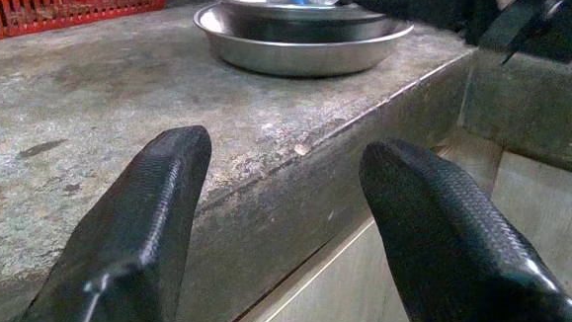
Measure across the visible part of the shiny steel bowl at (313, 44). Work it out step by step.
Actual span ≈ 13.1 cm
Edge pixels: (206, 35), (390, 51)
Span in pixels = √((390 − 206)² + (51 − 35)²) = 185 px
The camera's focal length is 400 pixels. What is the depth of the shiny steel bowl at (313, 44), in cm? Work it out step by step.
Depth = focal length × actual span ÷ span in pixels = 400 × 13.1 ÷ 185 = 28.3 cm
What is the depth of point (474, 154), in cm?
37.5
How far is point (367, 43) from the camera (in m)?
0.264
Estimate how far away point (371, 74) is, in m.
0.290
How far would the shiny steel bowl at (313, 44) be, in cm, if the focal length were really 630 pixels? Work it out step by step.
Depth = focal length × actual span ÷ span in pixels = 630 × 13.1 ÷ 185 = 44.6 cm
